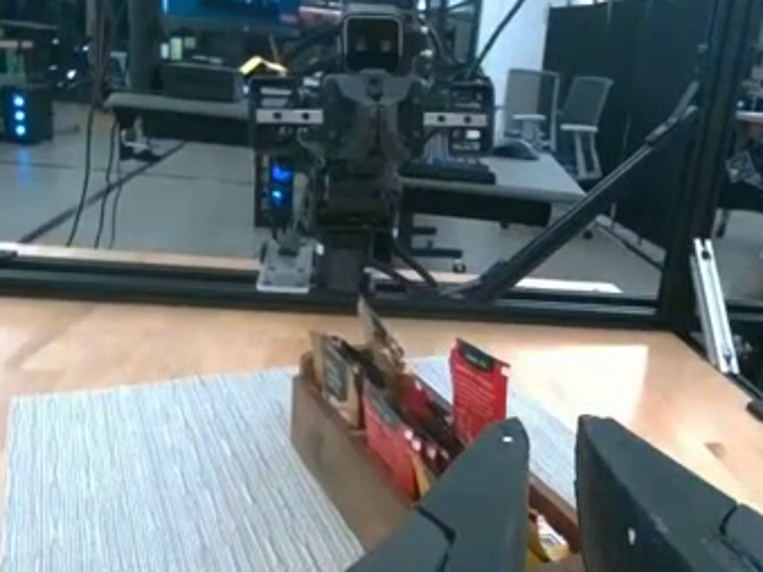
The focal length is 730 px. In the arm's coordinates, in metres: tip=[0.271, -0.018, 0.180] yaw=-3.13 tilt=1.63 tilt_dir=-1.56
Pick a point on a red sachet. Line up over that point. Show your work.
Red sachet: pixel (478, 372)
Where the gripper would land: below the picture
Gap right in the picture ≈ 0.000 m
Gap up in the picture ≈ 0.248 m
Picture right, in the arm's axes = (cos(yaw), sin(yaw)) = (cos(-3.13), sin(-3.13)) = (-1.000, -0.012)
Picture up, in the arm's axes = (-sin(yaw), cos(yaw)) = (0.012, -1.000)
Move = gap right * picture right + gap up * picture up = 0.000 * (-1.000, -0.012) + 0.248 * (0.012, -1.000) = (0.003, -0.248) m
Target = tip + move = (0.271, -0.018) + (0.003, -0.248) = (0.274, -0.266) m
Distance to move = sqrt(0.003^2 + (-0.248)^2) = 0.248 m
Lined up to begin with (within 0.02 m)? 0.248 >= 0.02, so no
